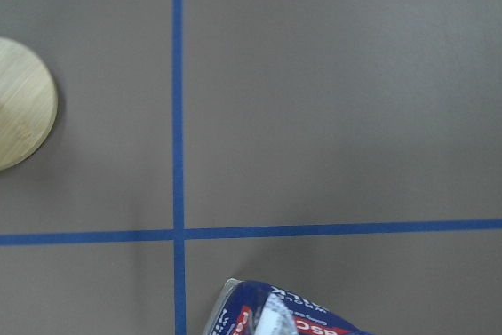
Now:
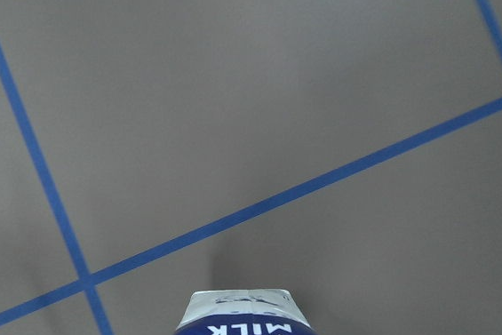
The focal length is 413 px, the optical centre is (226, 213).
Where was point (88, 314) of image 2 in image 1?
[170, 261]
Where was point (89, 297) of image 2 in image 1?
[176, 247]
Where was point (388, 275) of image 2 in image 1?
[434, 325]
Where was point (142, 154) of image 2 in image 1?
[264, 146]
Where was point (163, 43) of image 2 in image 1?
[312, 65]
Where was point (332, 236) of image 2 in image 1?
[398, 274]
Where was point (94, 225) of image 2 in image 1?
[203, 189]
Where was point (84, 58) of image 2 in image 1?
[245, 53]
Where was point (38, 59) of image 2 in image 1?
[207, 40]
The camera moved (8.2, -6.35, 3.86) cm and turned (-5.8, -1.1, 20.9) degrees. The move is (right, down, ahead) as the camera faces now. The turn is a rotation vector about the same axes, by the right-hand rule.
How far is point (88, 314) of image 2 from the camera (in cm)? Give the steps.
Same point in image 1: (170, 261)
Lens distortion: small
Without the rotation = (170, 261) rotated by (5.8, 1.1, -20.9) degrees = (191, 235)
Shift in x = 191 - 88 = 103 px
Pixels from centre = 191 - 226 = -35 px
Depth = (focal length * move right - pixels from centre * move ahead) / shift = (413 * 8.2 - (-35) * 3.86) / 103 = (3386.6 - (-135.1)) / 103 = 3521.7 / 103 = 34.2 cm
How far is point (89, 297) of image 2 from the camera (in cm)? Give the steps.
Same point in image 1: (176, 247)
Lens distortion: small
Without the rotation = (176, 247) rotated by (5.8, 1.1, -20.9) degrees = (192, 220)
Shift in x = 192 - 89 = 103 px
Pixels from centre = 192 - 226 = -34 px
Depth = (focal length * move right - pixels from centre * move ahead) / shift = (413 * 8.2 - (-34) * 3.86) / 103 = (3386.6 - (-131.24)) / 103 = 3517.84 / 103 = 34.2 cm
